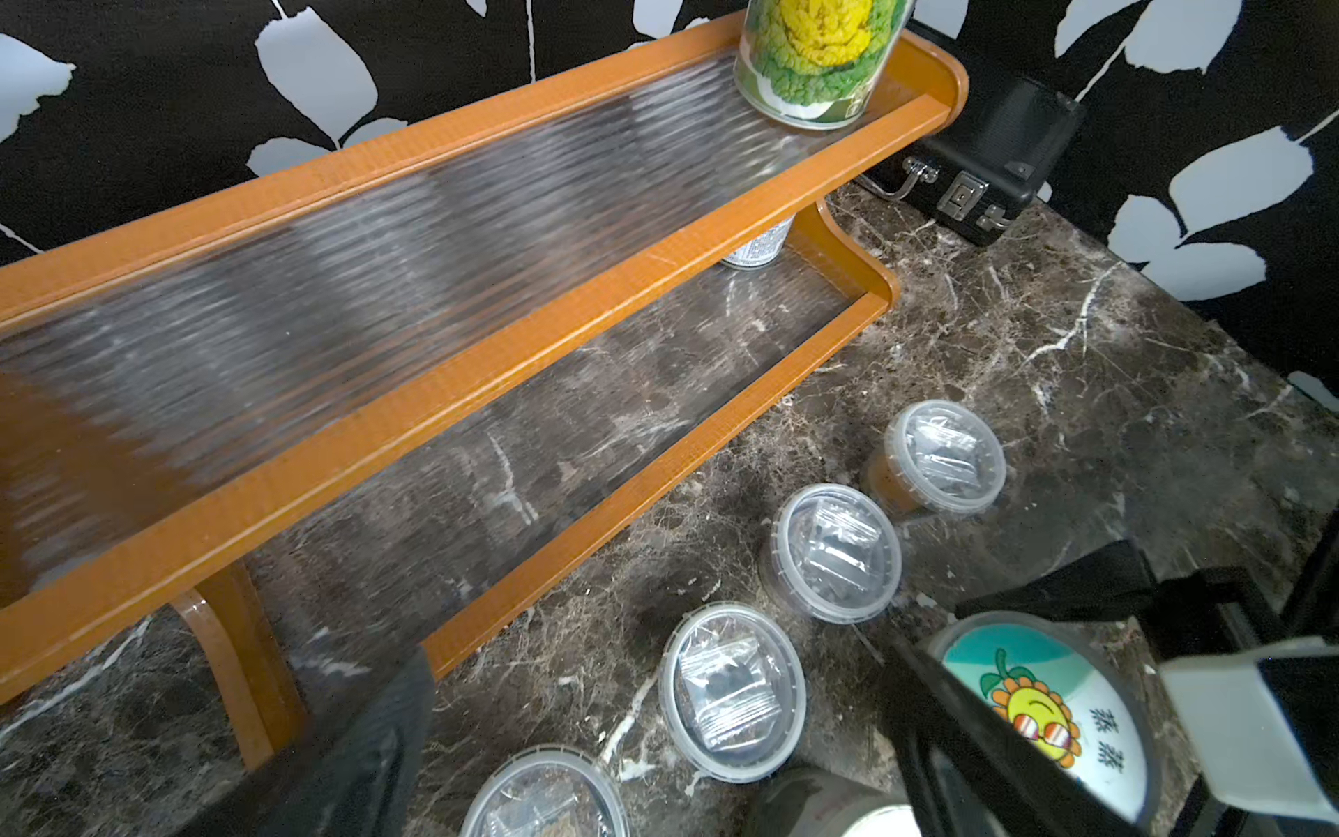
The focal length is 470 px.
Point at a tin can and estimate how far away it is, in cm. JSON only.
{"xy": [816, 47], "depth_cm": 23.5}
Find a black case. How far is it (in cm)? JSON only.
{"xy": [992, 158], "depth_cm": 44.1}
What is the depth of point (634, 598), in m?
0.292
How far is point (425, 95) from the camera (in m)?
0.455
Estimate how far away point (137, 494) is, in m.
0.146
